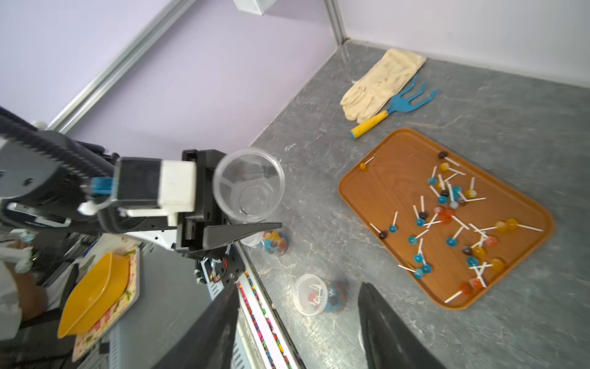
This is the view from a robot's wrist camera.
State whether the fingertips appear to the right or left of the scattered candies at column 447, row 217 in the image.
a: right
b: left
Answer: b
If the goal is clearance from the brown tray at column 383, row 179, is the correct sideways move for the gripper right or left?
a: left
b: right
Answer: a
